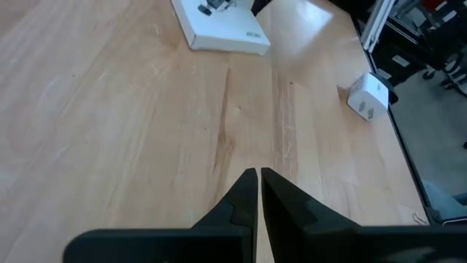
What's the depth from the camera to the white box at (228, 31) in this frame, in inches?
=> 8.5
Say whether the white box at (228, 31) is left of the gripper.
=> Yes
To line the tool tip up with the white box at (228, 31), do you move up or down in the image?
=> up
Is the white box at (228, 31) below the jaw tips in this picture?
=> No
